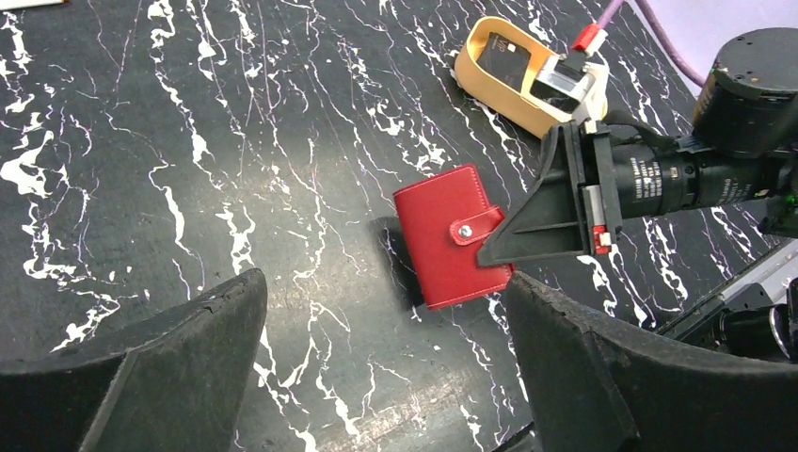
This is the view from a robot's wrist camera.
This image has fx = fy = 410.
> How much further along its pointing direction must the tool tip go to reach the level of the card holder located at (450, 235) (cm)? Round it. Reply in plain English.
Approx. 12 cm.
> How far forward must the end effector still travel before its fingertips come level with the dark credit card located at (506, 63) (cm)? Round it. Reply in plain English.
Still 38 cm.
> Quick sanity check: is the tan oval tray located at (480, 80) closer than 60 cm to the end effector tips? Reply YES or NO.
YES.
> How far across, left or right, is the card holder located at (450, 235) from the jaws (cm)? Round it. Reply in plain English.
5 cm right or so.
